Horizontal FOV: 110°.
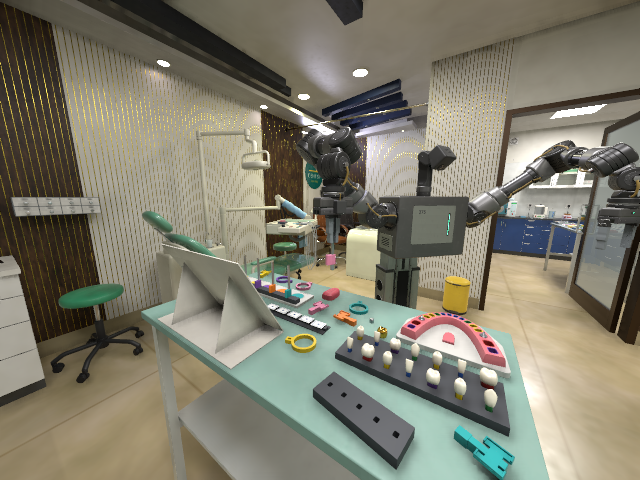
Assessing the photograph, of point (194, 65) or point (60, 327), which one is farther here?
point (194, 65)

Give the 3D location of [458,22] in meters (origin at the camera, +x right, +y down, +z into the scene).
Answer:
(1.202, -1.888, 1.959)

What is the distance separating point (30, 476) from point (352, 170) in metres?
5.276

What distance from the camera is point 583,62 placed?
1938mm

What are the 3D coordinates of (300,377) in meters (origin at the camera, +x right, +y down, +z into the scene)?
(-0.047, 0.328, 0.539)

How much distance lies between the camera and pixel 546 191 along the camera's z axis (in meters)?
5.045

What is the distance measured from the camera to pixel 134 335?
2.130 metres

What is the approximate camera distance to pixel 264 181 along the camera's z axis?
11.700 feet

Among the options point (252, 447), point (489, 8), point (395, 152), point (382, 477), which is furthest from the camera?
point (395, 152)

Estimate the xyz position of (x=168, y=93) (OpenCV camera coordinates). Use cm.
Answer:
(-159.0, -153.7, 236.9)

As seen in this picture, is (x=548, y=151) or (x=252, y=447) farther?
(x=548, y=151)

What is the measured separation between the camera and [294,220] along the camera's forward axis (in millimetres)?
2946

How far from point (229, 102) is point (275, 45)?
101.4cm

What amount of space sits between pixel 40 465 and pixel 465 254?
3540mm

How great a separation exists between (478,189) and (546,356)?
1.636 metres

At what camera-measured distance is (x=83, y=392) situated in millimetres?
1507

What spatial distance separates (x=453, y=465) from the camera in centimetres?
36.2

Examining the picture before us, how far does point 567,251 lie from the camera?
4.631 metres

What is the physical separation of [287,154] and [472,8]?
9.179 feet

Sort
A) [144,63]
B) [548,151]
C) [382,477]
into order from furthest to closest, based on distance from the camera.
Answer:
1. [144,63]
2. [548,151]
3. [382,477]

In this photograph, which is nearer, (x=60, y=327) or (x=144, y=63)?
(x=60, y=327)

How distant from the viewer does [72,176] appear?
1.868 m

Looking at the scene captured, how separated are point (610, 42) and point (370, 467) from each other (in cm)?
337.3
